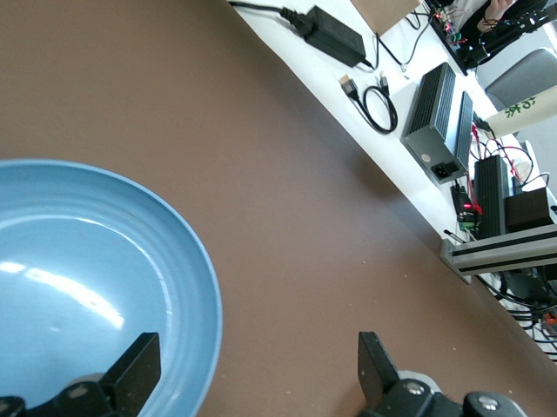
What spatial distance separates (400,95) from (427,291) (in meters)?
0.365

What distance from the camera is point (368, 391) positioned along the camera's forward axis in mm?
130

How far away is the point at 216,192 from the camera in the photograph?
12.16 inches

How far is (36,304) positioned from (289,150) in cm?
27.4

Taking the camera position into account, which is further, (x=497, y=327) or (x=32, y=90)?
(x=497, y=327)

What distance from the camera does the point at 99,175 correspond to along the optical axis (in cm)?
22.4

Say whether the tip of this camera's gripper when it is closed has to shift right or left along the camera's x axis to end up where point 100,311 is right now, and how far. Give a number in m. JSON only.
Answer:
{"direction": "left", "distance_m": 0.108}

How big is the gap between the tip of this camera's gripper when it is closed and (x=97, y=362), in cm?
11.8

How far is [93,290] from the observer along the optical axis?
0.219 m

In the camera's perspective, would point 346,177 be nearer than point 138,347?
No

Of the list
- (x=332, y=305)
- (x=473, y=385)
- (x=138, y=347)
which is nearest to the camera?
(x=138, y=347)

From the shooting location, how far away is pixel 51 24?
25.8cm

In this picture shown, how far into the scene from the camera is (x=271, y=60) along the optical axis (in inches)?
16.33

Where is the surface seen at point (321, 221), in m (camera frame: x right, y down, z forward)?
(0.046, 0.011, 0.387)

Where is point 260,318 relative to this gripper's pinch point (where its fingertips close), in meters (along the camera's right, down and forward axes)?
(-0.009, 0.033, 0.136)

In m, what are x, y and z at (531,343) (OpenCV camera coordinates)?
(0.504, 0.266, 0.675)

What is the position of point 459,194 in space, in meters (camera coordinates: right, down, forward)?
(0.344, -0.035, 0.647)

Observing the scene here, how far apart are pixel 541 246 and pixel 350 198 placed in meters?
0.274

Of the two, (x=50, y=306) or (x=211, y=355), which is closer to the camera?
(x=50, y=306)

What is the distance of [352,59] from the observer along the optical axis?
0.528m

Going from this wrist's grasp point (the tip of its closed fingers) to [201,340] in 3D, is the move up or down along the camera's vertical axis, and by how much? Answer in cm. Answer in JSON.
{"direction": "down", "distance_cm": 3.0}

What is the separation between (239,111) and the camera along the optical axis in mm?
356

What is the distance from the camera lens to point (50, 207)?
21.3 cm

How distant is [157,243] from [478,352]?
0.530 meters

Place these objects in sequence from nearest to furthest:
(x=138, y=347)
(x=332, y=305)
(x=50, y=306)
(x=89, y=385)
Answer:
(x=89, y=385) < (x=138, y=347) < (x=50, y=306) < (x=332, y=305)

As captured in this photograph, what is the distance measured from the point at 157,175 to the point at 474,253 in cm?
48.1

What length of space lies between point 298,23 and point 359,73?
14.5 cm
